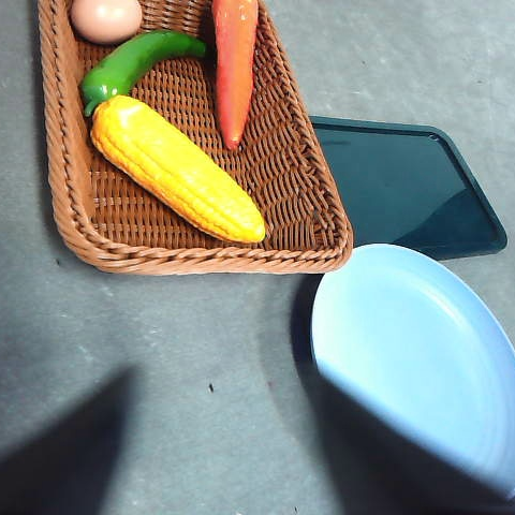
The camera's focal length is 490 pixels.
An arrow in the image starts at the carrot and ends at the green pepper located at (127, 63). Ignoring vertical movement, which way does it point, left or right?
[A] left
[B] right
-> A
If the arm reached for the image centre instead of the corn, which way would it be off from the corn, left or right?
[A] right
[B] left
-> A
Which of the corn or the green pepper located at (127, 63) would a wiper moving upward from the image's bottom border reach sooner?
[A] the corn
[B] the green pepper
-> A
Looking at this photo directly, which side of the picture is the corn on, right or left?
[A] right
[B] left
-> B
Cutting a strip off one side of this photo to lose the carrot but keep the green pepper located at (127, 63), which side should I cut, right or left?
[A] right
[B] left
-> A
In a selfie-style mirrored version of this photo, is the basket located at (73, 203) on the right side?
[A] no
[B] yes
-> B
